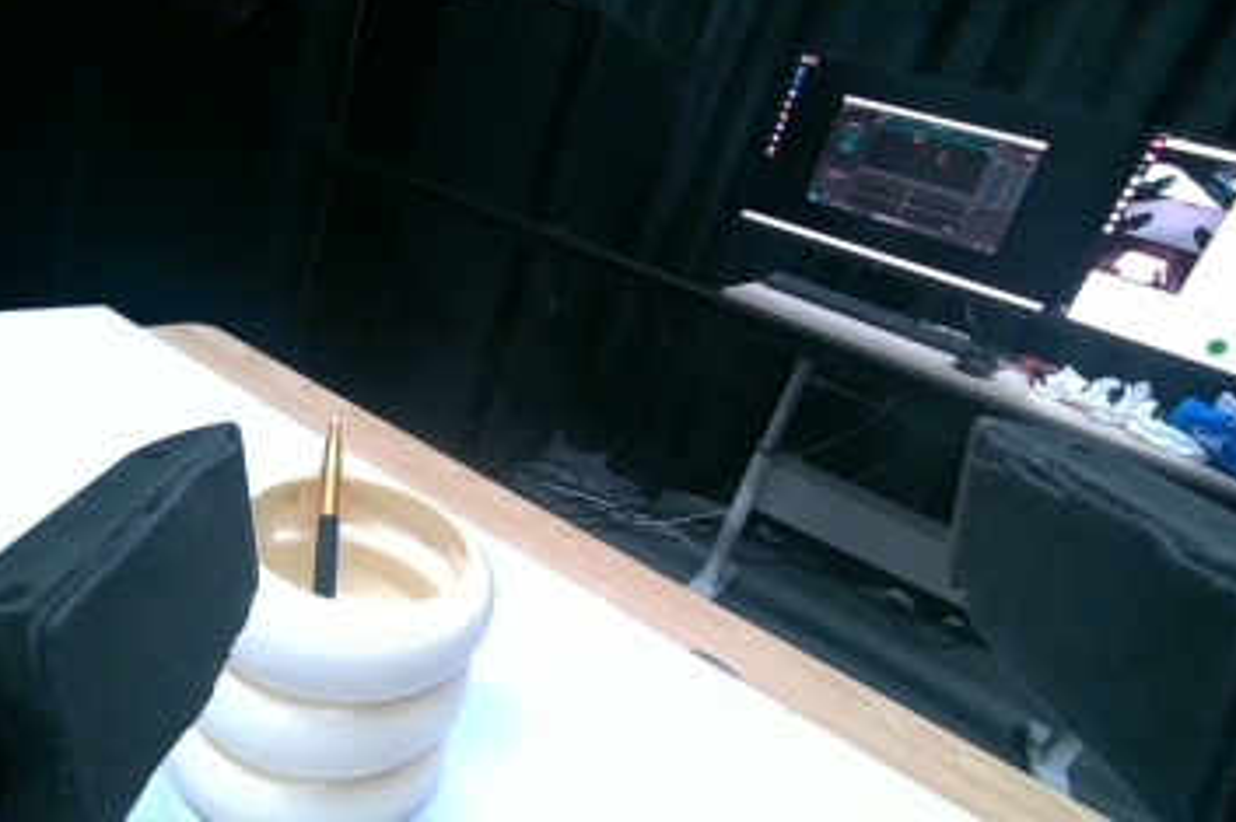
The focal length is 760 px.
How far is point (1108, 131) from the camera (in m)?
1.313
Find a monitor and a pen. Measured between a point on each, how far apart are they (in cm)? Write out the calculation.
Monitor: at (940, 176), depth ≈ 144.1 cm
Pen: at (327, 543), depth ≈ 27.9 cm
Difference in the image plane ≈ 97.5 cm
Depth difference = 144.1 - 27.9 = 116.2 cm
Distance = sqrt(difference in the image plane^2 + depth difference^2) = sqrt(97.5^2 + 116.2^2) = 151.7 cm
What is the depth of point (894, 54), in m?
1.762
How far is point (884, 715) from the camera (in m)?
0.459
